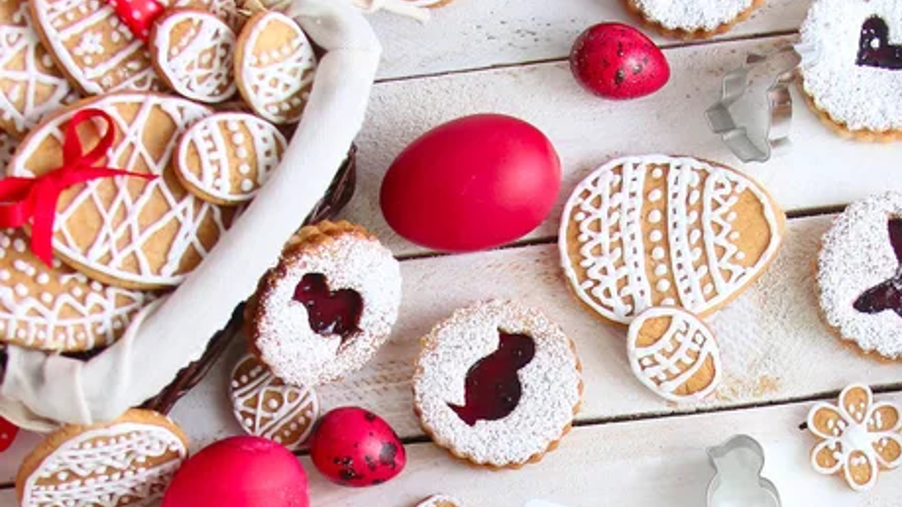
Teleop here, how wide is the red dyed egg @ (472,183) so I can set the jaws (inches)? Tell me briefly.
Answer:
1.6 inches or so.
